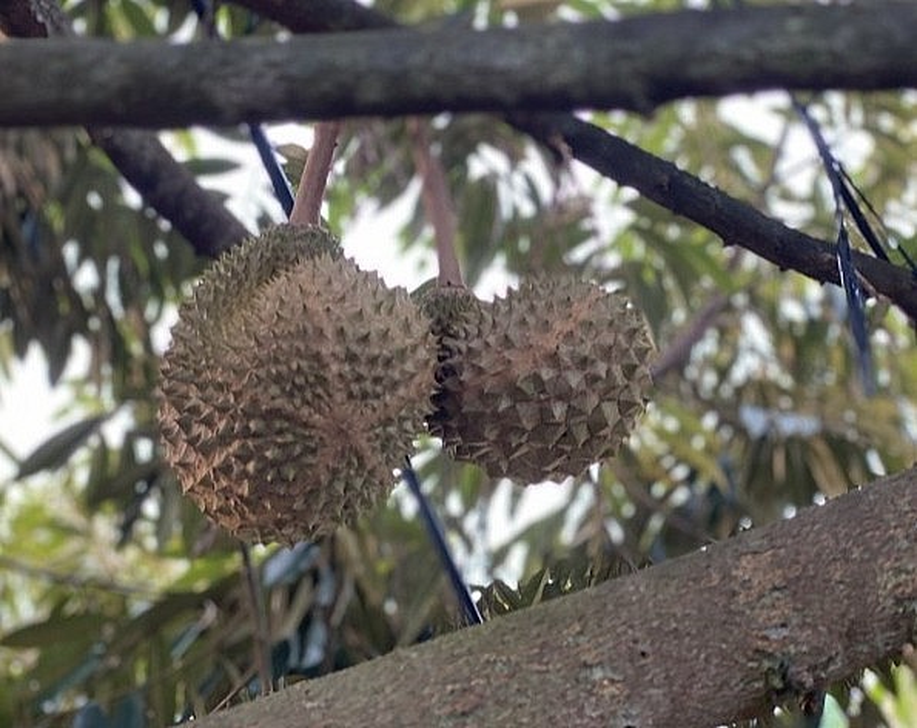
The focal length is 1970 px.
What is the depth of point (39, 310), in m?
2.155
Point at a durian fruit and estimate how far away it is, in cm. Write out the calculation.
Pixel: (292, 386)
Opposite edges: (261, 540), (322, 232)
Size in pixels = sqrt((322 - 261)**2 + (540 - 232)**2) = 314 px
Physical size ~ 19.8 cm
Depth = focal length * physical size / size in pixels = 1970 * 19.8 / 314 = 124.2 cm
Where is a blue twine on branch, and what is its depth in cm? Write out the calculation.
Pixel: (845, 250)
Opposite edges: (799, 102), (873, 392)
Size in pixels = sqrt((873 - 799)**2 + (392 - 102)**2) = 299 px
Physical size ~ 17.8 cm
Depth = focal length * physical size / size in pixels = 1970 * 17.8 / 299 = 117.3 cm
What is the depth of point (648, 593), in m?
1.154
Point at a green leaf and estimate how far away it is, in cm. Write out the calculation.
Pixel: (59, 448)
Opposite edges: (16, 477), (108, 415)
Size in pixels = sqrt((108 - 16)**2 + (477 - 415)**2) = 111 px
Physical size ~ 12.1 cm
Depth = focal length * physical size / size in pixels = 1970 * 12.1 / 111 = 214.7 cm
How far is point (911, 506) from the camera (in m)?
1.165
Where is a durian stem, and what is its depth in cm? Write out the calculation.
Pixel: (436, 204)
Opposite edges: (416, 119), (455, 286)
Size in pixels = sqrt((455 - 416)**2 + (286 - 119)**2) = 171 px
Physical size ~ 12.1 cm
Depth = focal length * physical size / size in pixels = 1970 * 12.1 / 171 = 139.4 cm
